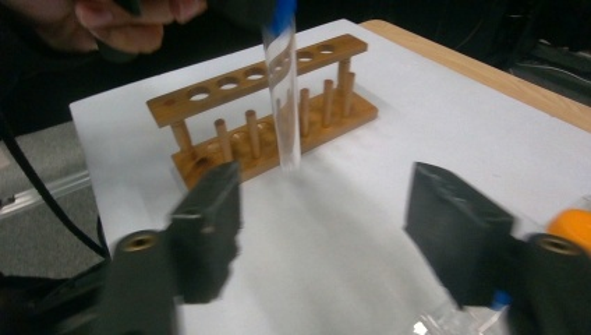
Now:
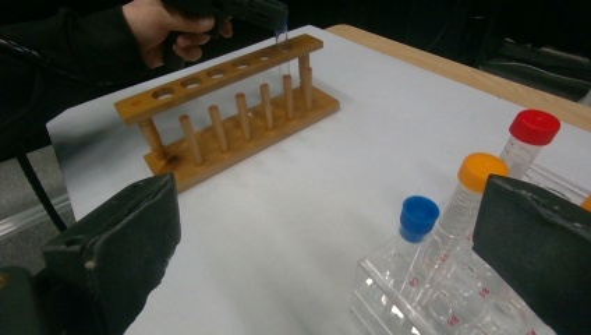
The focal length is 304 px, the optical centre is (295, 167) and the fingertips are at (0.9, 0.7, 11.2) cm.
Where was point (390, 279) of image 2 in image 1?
out of view
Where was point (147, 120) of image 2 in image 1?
[179, 121]
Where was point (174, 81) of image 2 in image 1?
[209, 80]
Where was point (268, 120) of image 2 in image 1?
[304, 126]
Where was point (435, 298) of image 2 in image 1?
out of view
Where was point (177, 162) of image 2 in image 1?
[206, 165]
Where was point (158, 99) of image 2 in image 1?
[192, 100]
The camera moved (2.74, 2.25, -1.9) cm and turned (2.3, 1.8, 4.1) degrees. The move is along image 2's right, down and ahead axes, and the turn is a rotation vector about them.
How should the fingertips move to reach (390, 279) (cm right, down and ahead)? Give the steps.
In image 1: out of view, so can't triangulate
Estimated depth ≈ 16.5 cm
Right of the camera = (x − centre x) × depth ÷ focal length = (390 − 295) × 16.5 ÷ 304 = 5.2 cm
Down from the camera = (y − centre y) × depth ÷ focal length = (279 − 167) × 16.5 ÷ 304 = 6.1 cm
Offset = (right, down, depth) − fingertips = (5.2, 6.1, 16.5) − (0.9, 0.7, 11.2) = (4.3, 5.4, 5.3) cm
Between the fingers? no
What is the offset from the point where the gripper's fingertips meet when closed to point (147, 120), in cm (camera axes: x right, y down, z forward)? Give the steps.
In image 1: (179, 121)
Lens distortion: small
Corrected for the turn = (179, 121) rotated by (-2.3, -1.8, -4.1) degrees = (166, 142)
Disparity in y = 142 − 120 = 22 px
Pixels from centre = 142 − 167 = -25 px
Depth = (focal length × move down − pixels from centre × move ahead) ÷ disparity = (304 × 2.25 − (-25) × (-1.9)) ÷ 22 = (684 − 47.5) ÷ 22 = 636.5 ÷ 22 = 28.9 cm
Right of the camera = (x − centre x) × depth ÷ focal length = (147 − 295) × 28.9 ÷ 304 = -14.1 cm
Down from the camera = (y − centre y) × depth ÷ focal length = (120 − 167) × 28.9 ÷ 304 = -4.5 cm
Offset = (right, down, depth) − fingertips = (-14.1, -4.5, 28.9) − (0.9, 0.7, 11.2) = (-15.0, -5.2, 17.7) cm
Between the fingers? no
